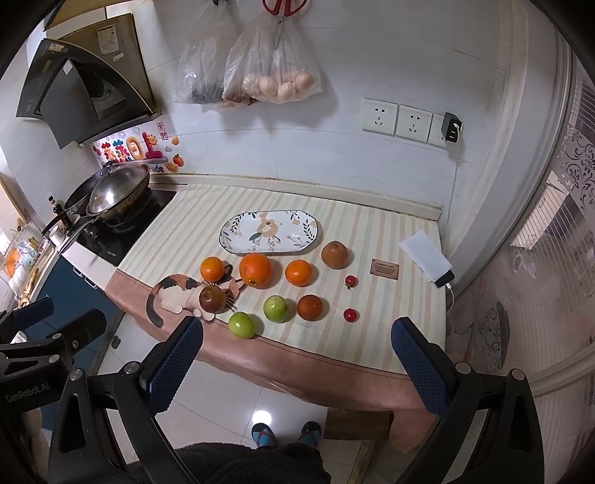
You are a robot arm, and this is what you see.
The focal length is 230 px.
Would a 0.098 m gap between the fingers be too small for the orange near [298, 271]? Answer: No
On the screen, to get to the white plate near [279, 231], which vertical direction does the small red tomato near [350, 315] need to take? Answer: up
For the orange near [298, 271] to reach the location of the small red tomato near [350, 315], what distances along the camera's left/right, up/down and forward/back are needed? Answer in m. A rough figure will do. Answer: right by 0.11 / down by 0.09 / back by 0.05
